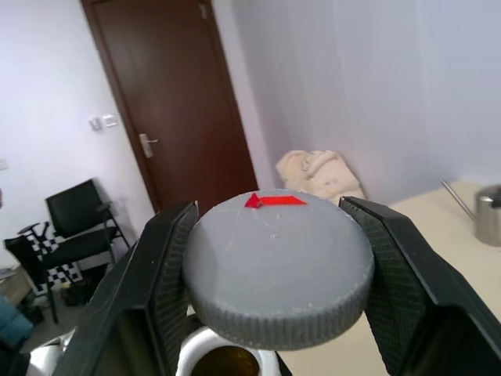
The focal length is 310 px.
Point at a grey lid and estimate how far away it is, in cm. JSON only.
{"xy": [279, 276], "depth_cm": 7.1}
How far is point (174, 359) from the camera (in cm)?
7.0
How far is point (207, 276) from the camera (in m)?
0.073
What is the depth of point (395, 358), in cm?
6.9
